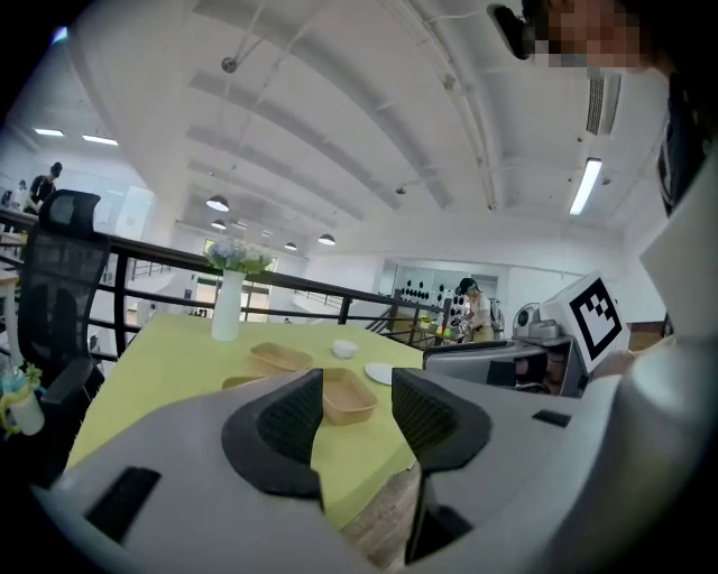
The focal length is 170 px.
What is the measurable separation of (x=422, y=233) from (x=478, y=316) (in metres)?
2.993

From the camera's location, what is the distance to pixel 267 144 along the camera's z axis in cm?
282.2

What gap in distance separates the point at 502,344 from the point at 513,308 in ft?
12.783

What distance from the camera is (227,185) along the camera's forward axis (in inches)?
154.86

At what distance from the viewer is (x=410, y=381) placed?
9.0cm

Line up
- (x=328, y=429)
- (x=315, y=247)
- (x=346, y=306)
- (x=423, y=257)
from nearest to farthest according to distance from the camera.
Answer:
1. (x=328, y=429)
2. (x=346, y=306)
3. (x=423, y=257)
4. (x=315, y=247)

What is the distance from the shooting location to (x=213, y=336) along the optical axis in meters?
0.452

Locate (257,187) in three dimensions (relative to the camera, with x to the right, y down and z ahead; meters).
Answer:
(-3.055, -2.945, 4.179)

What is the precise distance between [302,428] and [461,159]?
378.5 cm

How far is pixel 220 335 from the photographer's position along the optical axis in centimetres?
45.5

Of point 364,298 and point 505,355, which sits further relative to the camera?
point 364,298

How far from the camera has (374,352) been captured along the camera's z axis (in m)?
0.747

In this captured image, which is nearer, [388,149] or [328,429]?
[328,429]

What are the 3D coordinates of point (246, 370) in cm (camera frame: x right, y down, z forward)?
(-29.1, 21.6, 35.9)

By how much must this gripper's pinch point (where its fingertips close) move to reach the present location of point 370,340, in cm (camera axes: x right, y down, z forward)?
(5.3, 25.7, 83.4)

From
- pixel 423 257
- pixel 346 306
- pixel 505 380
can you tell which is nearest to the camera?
pixel 505 380

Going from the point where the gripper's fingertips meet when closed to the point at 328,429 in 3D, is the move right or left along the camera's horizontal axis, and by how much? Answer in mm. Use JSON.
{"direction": "left", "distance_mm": 68}

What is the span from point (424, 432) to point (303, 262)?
7102 millimetres

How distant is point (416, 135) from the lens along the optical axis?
221.3 cm

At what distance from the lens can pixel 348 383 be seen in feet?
1.403

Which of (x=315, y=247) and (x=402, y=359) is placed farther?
(x=315, y=247)

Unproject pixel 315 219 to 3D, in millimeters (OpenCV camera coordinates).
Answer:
(-1581, -2408, 5718)

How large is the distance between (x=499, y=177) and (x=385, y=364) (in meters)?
3.603

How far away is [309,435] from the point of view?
0.273ft

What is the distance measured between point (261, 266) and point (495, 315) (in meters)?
2.484

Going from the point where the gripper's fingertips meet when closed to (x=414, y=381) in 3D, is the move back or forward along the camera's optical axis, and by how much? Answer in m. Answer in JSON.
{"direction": "back", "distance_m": 0.022}

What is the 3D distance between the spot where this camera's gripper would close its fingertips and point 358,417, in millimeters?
281
